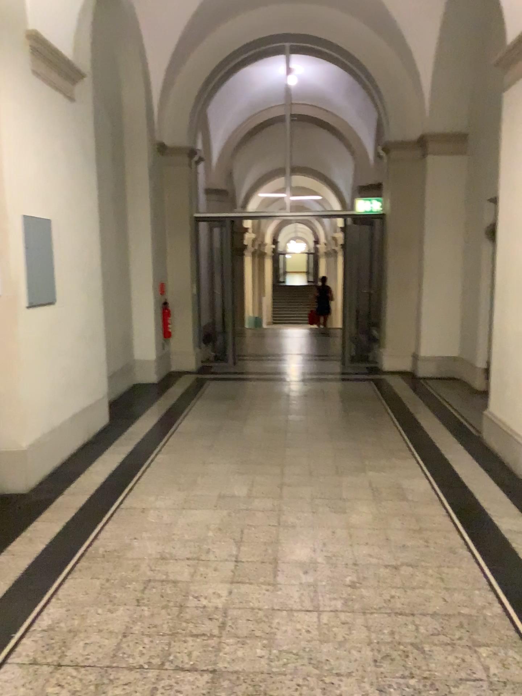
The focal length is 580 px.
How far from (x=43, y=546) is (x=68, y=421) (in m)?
1.56

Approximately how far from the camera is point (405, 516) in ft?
11.2

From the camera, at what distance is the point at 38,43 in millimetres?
3967

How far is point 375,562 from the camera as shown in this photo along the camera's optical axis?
9.51 ft

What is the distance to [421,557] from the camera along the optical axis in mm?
2941

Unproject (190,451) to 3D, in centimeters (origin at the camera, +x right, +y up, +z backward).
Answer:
(-55, -88, -459)

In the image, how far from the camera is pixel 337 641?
2307 mm

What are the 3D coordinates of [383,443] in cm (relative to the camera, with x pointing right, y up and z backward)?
(102, -85, -477)

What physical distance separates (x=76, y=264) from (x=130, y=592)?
9.45 ft

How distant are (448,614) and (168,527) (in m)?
1.57

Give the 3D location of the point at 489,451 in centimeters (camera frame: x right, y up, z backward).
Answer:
(178, -86, -447)

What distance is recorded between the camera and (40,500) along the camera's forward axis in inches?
145

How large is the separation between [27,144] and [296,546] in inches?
120

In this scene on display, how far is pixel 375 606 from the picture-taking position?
254 cm

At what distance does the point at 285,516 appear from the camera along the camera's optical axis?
3.44 metres

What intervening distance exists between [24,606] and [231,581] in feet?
3.03

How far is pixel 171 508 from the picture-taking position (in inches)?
140

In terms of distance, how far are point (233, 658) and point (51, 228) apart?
3.17 metres
